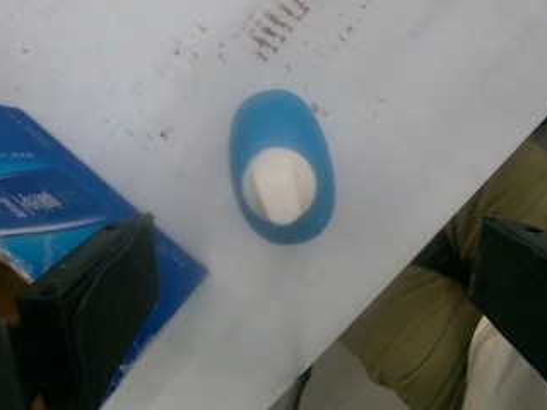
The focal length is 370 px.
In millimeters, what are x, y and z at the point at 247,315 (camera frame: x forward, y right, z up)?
(372, -26, -111)

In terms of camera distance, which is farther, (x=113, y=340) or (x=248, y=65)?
(x=248, y=65)

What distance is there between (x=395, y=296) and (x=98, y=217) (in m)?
0.387

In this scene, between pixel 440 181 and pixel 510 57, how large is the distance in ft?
0.404

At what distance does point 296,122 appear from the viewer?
18.2 centimetres

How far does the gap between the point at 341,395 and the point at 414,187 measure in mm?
893

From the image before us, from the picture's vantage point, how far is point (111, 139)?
1.177 feet

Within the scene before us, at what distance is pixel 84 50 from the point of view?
0.350 metres

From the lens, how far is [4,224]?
0.221 meters

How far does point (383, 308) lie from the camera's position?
500 mm

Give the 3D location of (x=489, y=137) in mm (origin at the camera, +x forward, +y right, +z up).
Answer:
(333, 196, 61)

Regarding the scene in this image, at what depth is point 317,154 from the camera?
7.08 inches

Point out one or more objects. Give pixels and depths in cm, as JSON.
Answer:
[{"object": "bottle", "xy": [282, 166], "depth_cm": 15.8}, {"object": "box", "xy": [26, 200], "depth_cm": 25.2}]

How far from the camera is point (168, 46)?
1.127 ft

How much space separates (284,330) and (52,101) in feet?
1.048

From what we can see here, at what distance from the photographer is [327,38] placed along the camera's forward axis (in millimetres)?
332

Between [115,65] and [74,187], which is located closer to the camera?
[74,187]

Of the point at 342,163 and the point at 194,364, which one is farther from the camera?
the point at 194,364
